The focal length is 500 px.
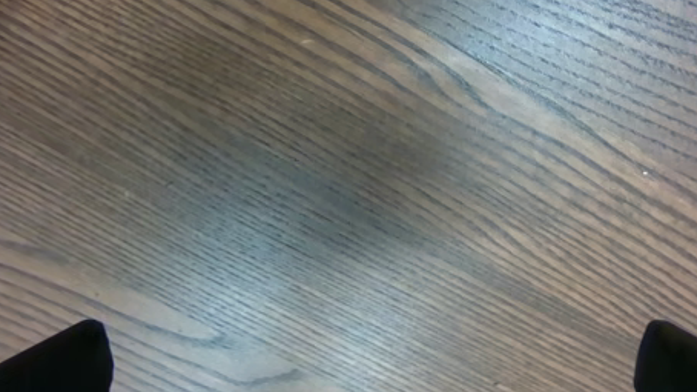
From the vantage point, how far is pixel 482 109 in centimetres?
19.6

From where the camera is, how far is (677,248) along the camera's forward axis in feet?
0.68

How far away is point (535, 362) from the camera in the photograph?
233 millimetres

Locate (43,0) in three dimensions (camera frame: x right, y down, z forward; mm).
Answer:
(-119, -77, 195)

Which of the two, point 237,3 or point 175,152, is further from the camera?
point 175,152

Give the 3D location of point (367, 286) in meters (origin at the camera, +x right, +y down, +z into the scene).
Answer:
(0.009, 0.041, 0.227)

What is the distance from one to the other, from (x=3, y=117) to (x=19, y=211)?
0.140 ft

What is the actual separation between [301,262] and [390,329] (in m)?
0.05

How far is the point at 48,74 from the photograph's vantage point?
0.20 metres

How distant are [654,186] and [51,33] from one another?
0.25 meters

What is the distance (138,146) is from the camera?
21.2 cm

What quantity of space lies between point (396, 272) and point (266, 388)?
0.09 meters

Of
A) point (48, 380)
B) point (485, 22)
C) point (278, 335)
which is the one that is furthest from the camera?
point (278, 335)

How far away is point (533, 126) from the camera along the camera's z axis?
0.20 m

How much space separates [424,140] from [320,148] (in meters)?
0.04

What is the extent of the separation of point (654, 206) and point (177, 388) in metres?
0.24

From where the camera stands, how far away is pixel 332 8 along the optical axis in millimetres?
187

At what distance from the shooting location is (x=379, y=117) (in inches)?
7.87

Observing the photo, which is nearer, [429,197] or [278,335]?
[429,197]

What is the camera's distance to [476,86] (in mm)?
193

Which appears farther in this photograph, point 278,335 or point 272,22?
point 278,335

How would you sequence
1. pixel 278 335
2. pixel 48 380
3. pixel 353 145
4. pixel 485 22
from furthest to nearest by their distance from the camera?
pixel 278 335 > pixel 353 145 > pixel 485 22 > pixel 48 380

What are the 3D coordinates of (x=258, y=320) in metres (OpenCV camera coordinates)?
(-0.042, 0.058, 0.237)
